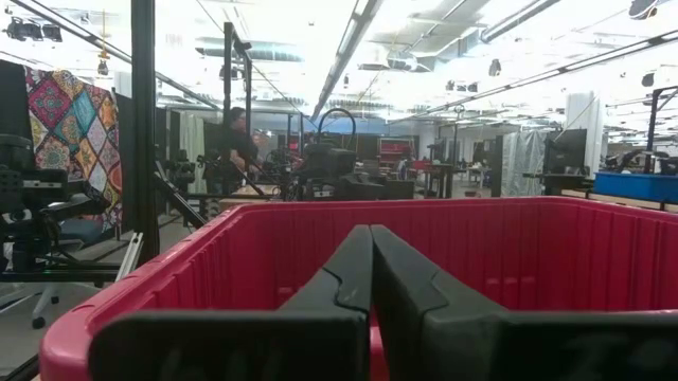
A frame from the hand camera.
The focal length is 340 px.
[request] Work out which of the spot at pixel (46, 149) and the spot at pixel (463, 111) is closer to the camera.
[reply] spot at pixel (46, 149)
[request] The spot at pixel (46, 149) from the spot at pixel (640, 248), distance in meters? No need to be exact. Number only.
[reply] 3.8
[request] Camera distance of the spot at pixel (394, 87) in meters? No need to be exact. Number only.
[reply] 5.6
[request] I'm wondering how far the spot at pixel (394, 87) is from the spot at pixel (220, 282). Use meters. No need to be exact. Number only.
[reply] 5.6
[request] distance from camera to the spot at pixel (73, 48) in meters? No need to be exact. Number only.
[reply] 4.0
[request] Estimate how far from the lens the spot at pixel (640, 248) is. Use meters. No need to be exact. Number only.
[reply] 0.5
